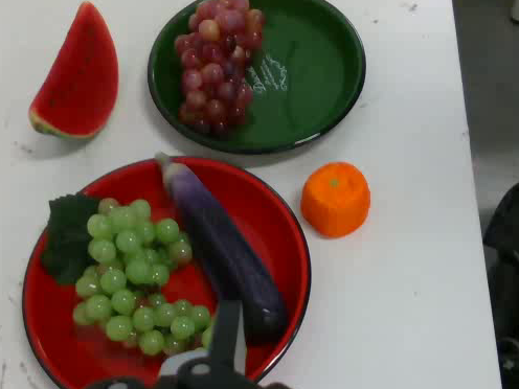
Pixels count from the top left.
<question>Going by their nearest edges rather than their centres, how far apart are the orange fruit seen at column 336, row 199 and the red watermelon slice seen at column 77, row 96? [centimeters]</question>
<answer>22</answer>
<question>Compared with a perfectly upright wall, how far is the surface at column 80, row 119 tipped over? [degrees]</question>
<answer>16</answer>
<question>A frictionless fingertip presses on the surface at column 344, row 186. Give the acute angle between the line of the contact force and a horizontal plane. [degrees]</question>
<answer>89</answer>
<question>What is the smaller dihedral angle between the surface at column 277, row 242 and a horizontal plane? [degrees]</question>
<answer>52</answer>
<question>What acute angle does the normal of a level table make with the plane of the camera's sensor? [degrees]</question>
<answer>59</answer>
